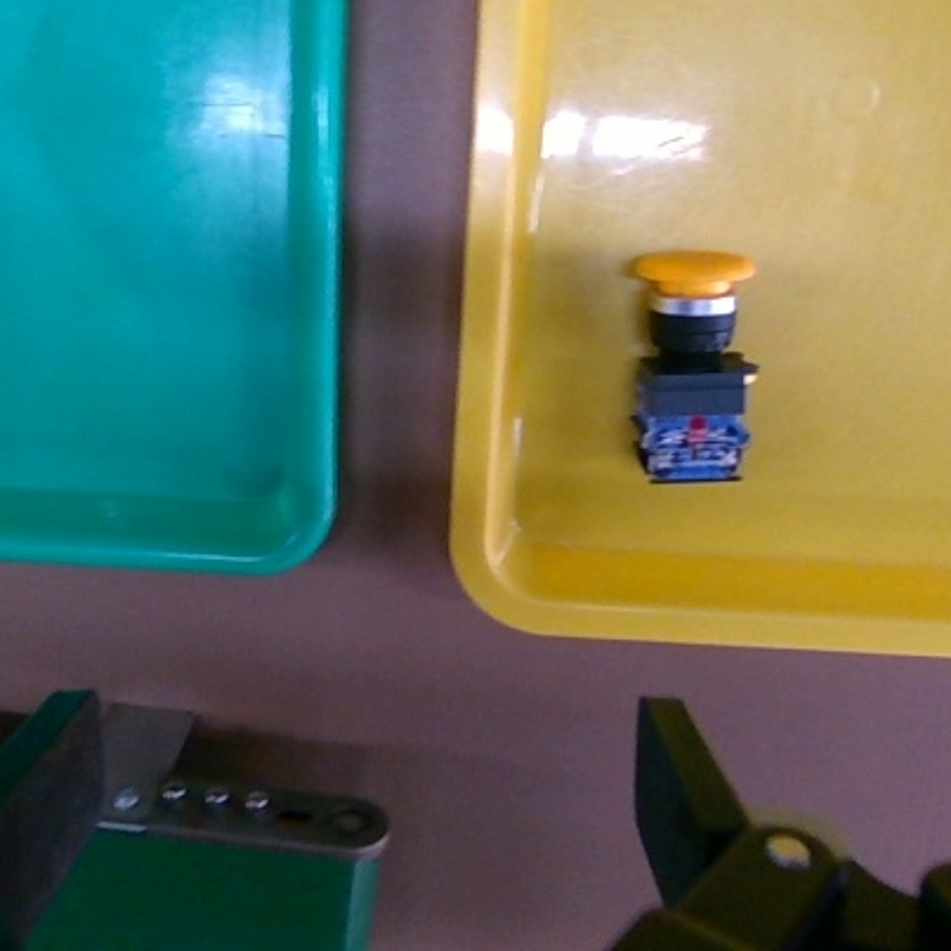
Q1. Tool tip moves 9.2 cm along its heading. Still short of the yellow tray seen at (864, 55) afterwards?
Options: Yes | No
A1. Yes

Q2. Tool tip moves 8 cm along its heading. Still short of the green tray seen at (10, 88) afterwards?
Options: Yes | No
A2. Yes

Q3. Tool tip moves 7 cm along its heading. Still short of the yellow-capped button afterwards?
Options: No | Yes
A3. Yes

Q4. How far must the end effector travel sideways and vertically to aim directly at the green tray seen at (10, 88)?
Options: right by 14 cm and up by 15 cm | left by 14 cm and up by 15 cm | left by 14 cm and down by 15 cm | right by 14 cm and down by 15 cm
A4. left by 14 cm and up by 15 cm

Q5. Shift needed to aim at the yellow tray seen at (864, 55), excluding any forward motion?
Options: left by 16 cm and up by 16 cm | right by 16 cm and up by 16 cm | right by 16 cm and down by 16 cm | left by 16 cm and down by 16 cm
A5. right by 16 cm and up by 16 cm

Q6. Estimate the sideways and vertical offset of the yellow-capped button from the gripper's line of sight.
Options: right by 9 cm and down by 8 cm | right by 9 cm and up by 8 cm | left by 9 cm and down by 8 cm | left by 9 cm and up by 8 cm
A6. right by 9 cm and up by 8 cm

